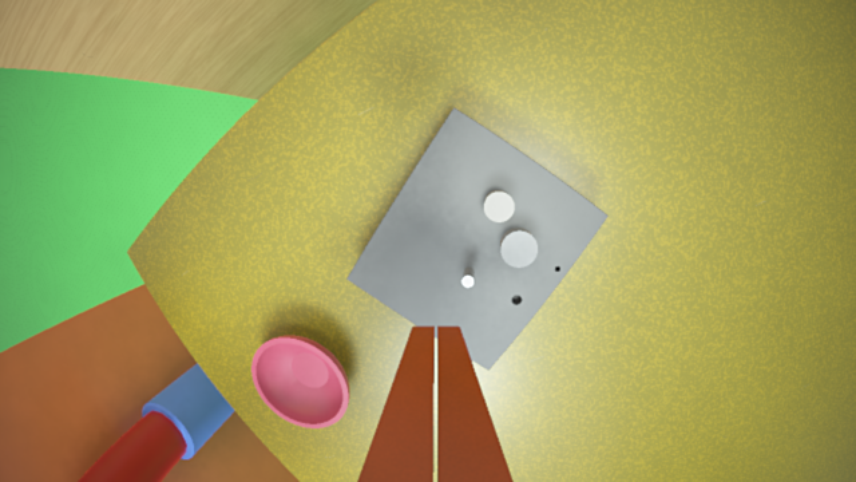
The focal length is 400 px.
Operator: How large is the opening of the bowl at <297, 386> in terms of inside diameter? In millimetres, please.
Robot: 85
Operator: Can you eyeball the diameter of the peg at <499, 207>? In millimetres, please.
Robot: 19
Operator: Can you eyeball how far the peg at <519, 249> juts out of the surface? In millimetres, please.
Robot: 13
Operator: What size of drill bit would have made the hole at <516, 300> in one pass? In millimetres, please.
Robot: 8
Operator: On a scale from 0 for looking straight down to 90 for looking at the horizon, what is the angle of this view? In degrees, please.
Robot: 15
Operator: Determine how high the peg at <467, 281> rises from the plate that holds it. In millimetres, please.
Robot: 21
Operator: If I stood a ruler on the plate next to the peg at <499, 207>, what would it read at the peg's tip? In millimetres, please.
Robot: 15
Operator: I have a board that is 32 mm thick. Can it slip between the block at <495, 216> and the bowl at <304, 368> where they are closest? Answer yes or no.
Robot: yes
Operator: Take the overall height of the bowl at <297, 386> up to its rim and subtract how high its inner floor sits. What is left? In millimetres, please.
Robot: 28
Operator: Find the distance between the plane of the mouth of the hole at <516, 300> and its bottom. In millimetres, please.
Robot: 13
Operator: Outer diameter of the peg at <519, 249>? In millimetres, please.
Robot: 24
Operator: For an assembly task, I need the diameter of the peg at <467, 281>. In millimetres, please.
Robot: 7
